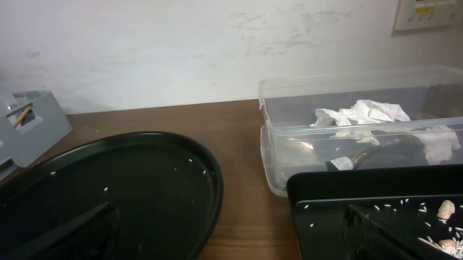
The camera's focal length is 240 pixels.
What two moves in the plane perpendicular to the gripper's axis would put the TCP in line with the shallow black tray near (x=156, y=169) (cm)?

12.5 to the left; 15.5 down

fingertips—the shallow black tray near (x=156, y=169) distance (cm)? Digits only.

32.7

